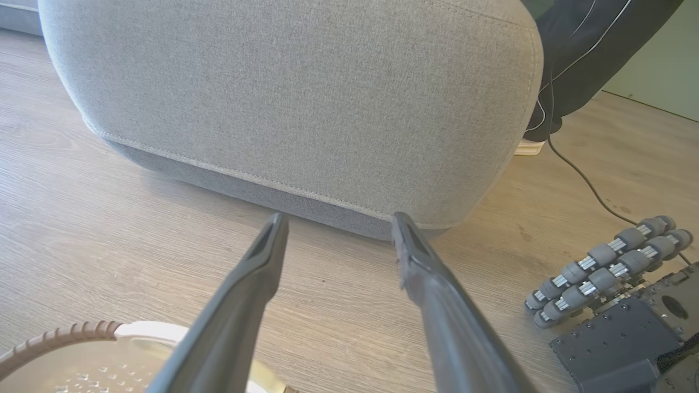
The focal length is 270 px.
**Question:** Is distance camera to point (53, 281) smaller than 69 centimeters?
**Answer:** Yes.

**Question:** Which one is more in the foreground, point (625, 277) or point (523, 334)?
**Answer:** point (625, 277)

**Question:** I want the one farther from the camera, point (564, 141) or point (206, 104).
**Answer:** point (564, 141)

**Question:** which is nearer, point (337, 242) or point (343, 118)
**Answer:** point (343, 118)

